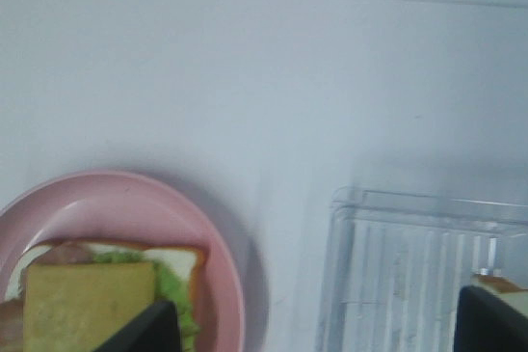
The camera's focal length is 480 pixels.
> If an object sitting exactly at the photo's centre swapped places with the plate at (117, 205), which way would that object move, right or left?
Left.
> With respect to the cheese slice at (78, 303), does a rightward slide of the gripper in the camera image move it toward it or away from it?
Away from it.
